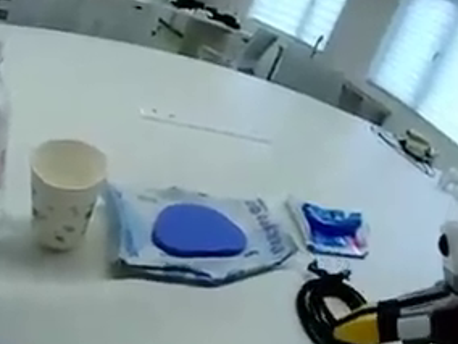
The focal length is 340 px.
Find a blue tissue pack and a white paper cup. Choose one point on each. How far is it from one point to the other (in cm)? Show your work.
Blue tissue pack: at (179, 236), depth ≈ 34.2 cm
White paper cup: at (68, 168), depth ≈ 25.9 cm
Gap across the image ≈ 10.5 cm
Depth gap = 34.2 − 25.9 = 8.3 cm
Distance = √(gap across the image² + depth gap²) = √(10.5² + 8.3²) = 13.4 cm
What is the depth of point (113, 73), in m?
0.725
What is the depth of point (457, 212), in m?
1.013
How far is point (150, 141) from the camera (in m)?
0.514
